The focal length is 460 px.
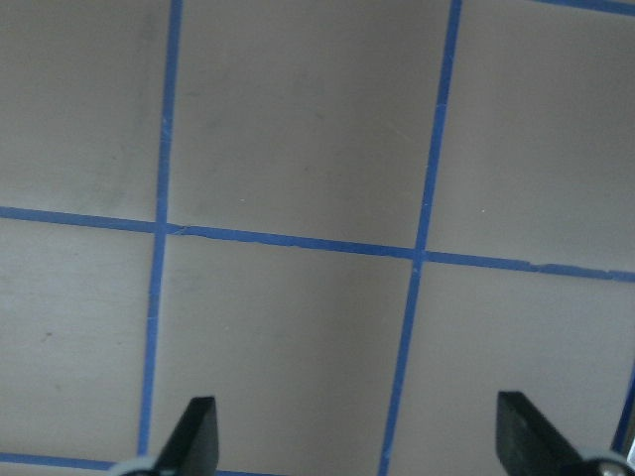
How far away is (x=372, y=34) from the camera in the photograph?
0.396 m

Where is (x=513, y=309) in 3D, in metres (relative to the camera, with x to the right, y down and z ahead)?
(0.186, 0.069, 0.442)

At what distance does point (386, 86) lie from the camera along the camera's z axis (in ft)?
1.325

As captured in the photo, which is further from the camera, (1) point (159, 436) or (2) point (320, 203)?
(1) point (159, 436)

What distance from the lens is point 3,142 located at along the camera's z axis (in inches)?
15.62

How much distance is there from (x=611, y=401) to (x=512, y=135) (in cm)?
28.8

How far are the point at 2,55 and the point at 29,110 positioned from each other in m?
0.049

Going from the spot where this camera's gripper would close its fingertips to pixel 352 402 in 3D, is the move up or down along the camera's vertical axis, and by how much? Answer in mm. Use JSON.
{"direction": "down", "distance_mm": 103}

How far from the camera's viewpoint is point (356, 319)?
43.7 centimetres

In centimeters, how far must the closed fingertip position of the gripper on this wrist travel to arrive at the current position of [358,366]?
29.3

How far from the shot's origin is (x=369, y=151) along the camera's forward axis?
412 millimetres

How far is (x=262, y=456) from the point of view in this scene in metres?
0.456

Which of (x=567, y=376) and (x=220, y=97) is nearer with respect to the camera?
(x=220, y=97)

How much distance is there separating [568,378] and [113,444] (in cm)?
45.1

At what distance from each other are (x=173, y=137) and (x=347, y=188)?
0.524 ft

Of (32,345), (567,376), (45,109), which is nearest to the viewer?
(45,109)

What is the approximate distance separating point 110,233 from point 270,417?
23.0cm

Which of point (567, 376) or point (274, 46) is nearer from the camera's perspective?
point (274, 46)

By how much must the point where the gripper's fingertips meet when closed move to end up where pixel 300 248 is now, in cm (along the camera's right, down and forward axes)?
(-3.0, -4.8, 26.4)

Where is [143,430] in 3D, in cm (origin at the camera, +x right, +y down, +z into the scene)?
(-17.0, 18.7, 44.6)

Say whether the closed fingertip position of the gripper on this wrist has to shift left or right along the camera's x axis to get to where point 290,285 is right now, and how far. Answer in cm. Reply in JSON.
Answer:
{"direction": "left", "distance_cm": 3.9}

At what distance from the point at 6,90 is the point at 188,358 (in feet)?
0.926

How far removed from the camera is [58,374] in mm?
433

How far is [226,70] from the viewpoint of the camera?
15.58 inches

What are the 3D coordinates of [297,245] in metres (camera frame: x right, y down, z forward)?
(-0.021, 0.007, 0.423)

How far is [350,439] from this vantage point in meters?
0.457

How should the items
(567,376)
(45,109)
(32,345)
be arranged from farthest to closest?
(567,376)
(32,345)
(45,109)
